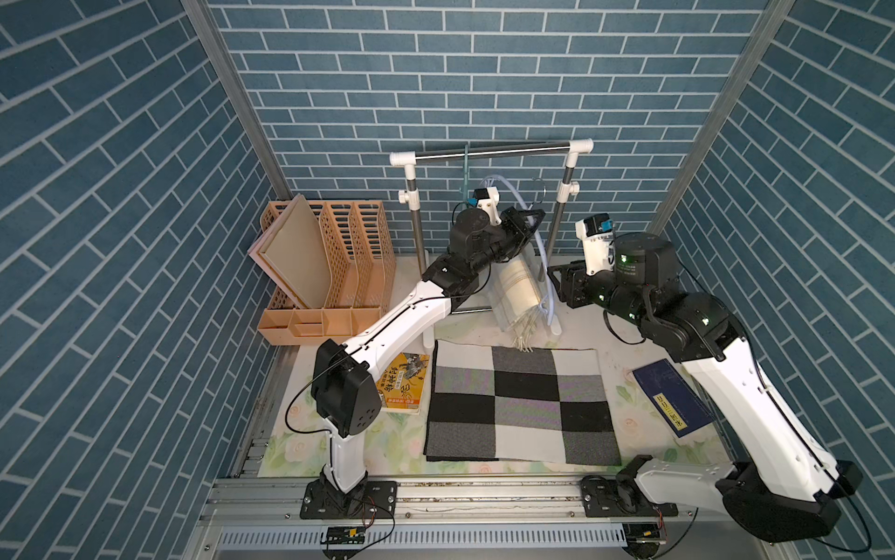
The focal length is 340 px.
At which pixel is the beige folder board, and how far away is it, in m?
(293, 246), 0.949 m
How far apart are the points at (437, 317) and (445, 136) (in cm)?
58.5
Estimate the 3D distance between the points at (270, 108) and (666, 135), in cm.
105.0
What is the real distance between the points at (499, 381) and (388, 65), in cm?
82.8
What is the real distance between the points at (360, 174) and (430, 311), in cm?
65.4
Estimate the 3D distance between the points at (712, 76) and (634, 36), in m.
0.234
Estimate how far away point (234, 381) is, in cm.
84.0
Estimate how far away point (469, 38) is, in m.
0.761
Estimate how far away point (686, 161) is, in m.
0.985
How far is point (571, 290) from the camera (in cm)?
54.7
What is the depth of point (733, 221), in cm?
85.2
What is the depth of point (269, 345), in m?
0.994
